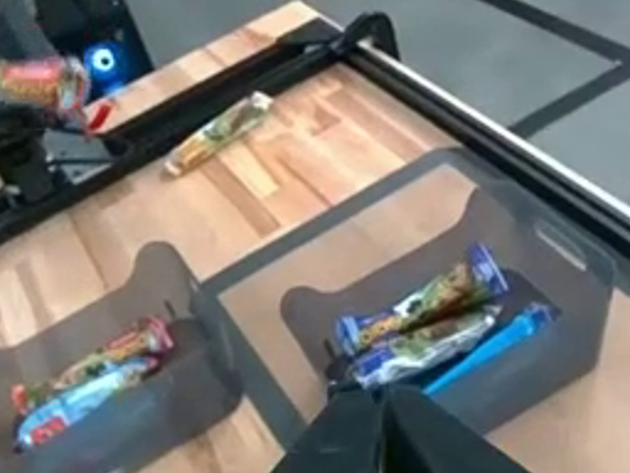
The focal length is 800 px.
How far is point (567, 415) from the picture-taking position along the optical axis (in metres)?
0.525

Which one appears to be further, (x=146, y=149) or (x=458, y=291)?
(x=146, y=149)

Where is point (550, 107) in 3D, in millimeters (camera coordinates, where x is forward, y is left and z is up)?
(2201, -637, 347)

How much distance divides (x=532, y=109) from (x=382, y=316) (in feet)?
5.763

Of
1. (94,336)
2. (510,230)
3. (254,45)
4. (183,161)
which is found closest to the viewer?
(510,230)

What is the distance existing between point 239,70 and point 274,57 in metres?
0.044

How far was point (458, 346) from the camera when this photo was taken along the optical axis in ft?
1.831

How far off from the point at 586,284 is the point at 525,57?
78.46 inches

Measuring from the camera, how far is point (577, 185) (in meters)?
0.665

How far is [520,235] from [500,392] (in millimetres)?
134

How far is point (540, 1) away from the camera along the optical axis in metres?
2.621

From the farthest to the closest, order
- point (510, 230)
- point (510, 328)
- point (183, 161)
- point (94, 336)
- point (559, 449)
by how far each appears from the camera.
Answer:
point (183, 161), point (94, 336), point (510, 230), point (510, 328), point (559, 449)

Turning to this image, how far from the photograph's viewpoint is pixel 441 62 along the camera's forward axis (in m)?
2.509

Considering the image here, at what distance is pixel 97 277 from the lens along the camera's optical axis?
759mm

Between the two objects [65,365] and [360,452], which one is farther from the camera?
[65,365]

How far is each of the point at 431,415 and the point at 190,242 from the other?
2.230ft

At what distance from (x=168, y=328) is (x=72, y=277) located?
15.7 centimetres

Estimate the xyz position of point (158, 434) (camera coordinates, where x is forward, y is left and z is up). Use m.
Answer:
(0.576, 0.113, -0.144)

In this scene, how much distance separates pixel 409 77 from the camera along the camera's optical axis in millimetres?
847

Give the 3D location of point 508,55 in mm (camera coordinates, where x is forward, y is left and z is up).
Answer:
(2440, -578, 537)

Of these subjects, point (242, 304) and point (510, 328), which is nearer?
point (510, 328)

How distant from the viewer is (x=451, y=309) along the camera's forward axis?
592mm

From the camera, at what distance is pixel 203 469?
0.568m
